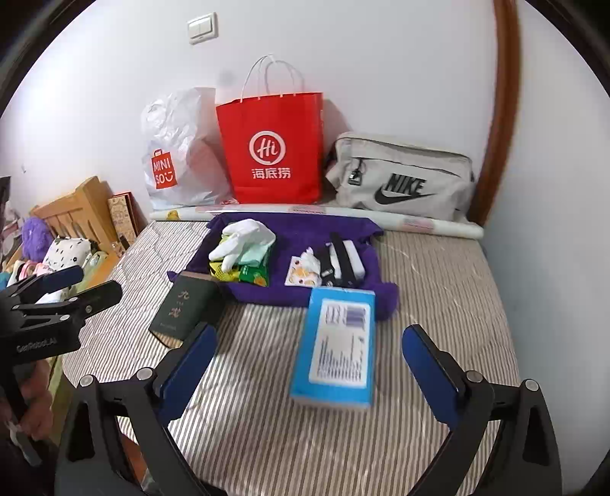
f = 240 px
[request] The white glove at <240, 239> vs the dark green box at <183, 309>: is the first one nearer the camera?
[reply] Nope.
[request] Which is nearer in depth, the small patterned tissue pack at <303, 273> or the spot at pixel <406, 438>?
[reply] Looks like the spot at pixel <406, 438>.
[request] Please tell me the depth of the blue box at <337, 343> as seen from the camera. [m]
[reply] The depth is 0.262 m.
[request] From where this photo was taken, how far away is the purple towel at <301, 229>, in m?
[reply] About 0.492 m.
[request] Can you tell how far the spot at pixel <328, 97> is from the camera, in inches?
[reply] The spot at pixel <328, 97> sits about 18.8 in away.
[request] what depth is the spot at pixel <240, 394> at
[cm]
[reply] 27.0 cm from the camera.
